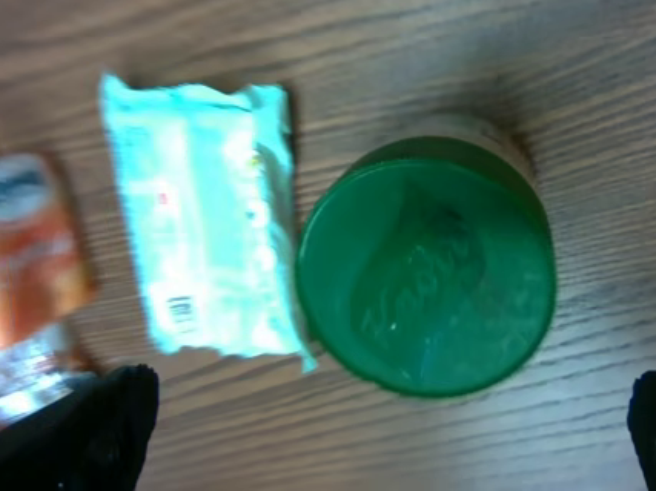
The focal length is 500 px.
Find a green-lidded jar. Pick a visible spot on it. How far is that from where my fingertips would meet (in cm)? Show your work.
Where the fingertips would meet: pixel (394, 395), depth ≈ 9.5 cm
Green-lidded jar: pixel (427, 267), depth ≈ 11.9 cm
Forward = object depth - fingertip depth = 11.9 - 9.5 = 2.4 cm
Right of the fingertips ≈ 0.8 cm
Down from the fingertips ≈ -2.2 cm
Total distance = √(forward² + right² + down²) = √(2.4² + 0.8² + (-2.2)²) = 3.4 cm
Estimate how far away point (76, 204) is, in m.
0.238
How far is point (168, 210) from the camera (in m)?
0.202
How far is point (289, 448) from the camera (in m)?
0.258
